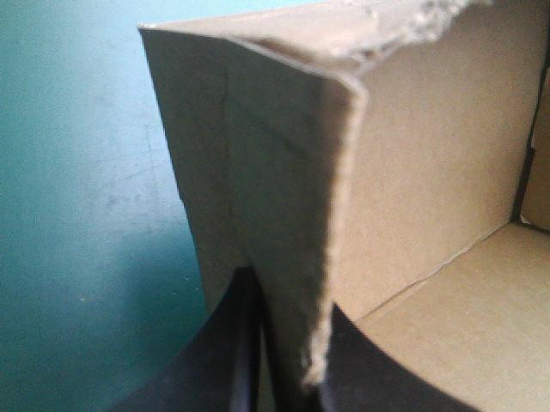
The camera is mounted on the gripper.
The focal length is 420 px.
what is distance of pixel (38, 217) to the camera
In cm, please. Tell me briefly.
29 centimeters, roughly.
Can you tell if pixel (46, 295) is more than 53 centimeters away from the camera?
Nope
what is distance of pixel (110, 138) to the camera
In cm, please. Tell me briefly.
Close to 32 centimeters.
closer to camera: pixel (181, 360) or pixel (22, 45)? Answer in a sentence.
Pixel (181, 360) is nearer the lens.
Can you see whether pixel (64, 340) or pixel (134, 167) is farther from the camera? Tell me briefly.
Farther: pixel (134, 167)
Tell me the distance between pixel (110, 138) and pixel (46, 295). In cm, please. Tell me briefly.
Approximately 12 centimeters.
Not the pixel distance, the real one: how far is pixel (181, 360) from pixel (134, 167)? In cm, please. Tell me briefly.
roughly 27 centimeters
